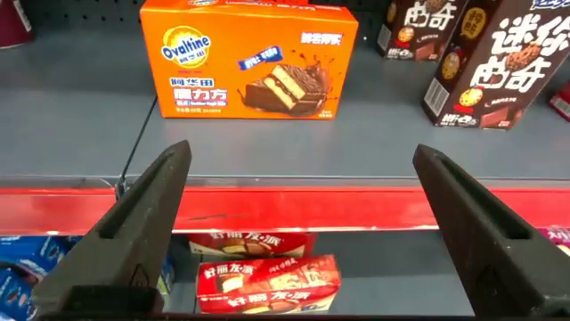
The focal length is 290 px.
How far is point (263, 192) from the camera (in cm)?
23.5
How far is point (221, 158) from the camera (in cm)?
25.3
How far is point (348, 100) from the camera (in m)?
0.339
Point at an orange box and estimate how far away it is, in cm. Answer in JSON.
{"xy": [249, 58], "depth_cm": 25.4}
